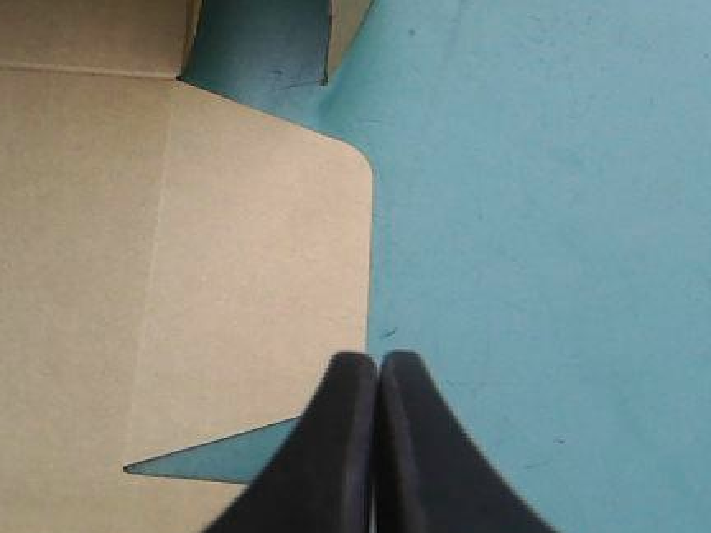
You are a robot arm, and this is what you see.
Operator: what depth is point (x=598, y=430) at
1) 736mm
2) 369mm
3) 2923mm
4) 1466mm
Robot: 2
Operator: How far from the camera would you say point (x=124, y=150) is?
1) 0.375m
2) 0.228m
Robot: 1
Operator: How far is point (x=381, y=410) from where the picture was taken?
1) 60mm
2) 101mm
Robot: 2
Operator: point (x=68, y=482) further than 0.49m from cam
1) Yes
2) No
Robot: 2
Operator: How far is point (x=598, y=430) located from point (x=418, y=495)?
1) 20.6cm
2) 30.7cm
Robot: 2
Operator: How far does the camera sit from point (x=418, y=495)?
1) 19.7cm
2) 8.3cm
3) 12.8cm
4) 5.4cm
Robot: 2
